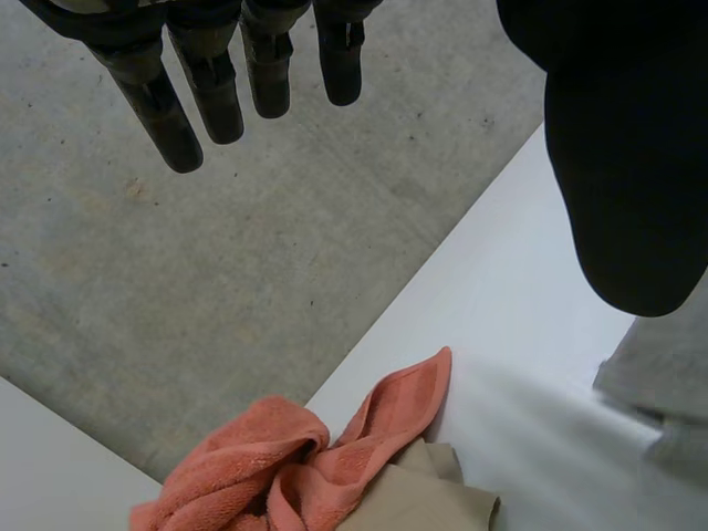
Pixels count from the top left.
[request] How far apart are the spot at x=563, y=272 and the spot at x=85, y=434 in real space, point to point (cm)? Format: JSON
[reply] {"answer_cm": 67}
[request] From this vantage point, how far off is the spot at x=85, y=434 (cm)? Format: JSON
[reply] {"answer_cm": 63}
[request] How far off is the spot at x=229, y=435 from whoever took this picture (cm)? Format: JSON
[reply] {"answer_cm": 37}
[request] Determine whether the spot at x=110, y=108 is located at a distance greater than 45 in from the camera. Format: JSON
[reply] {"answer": false}
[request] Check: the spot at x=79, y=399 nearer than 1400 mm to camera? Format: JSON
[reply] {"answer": true}
